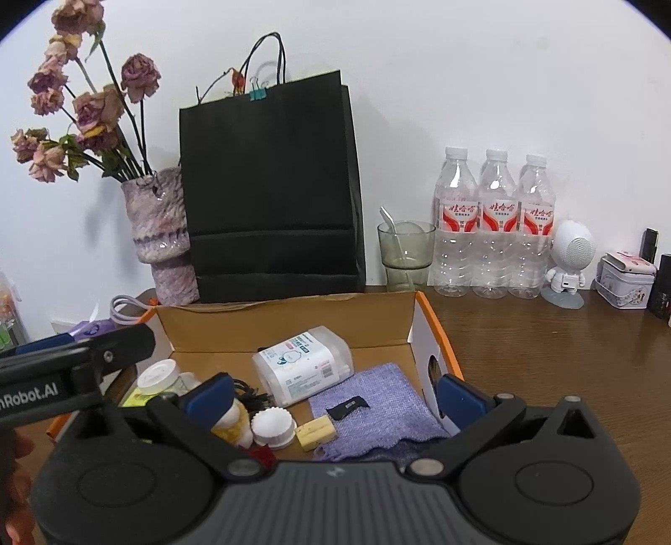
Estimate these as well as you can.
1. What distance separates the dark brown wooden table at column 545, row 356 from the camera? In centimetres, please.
31.0 cm
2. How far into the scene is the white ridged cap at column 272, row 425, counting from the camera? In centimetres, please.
24.3 cm
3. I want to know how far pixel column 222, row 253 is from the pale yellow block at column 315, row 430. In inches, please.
11.7 in
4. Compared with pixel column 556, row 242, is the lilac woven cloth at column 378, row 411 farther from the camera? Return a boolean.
false
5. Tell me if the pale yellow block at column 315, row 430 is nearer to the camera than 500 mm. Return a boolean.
true
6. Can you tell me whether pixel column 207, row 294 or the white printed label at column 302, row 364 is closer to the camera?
the white printed label at column 302, row 364
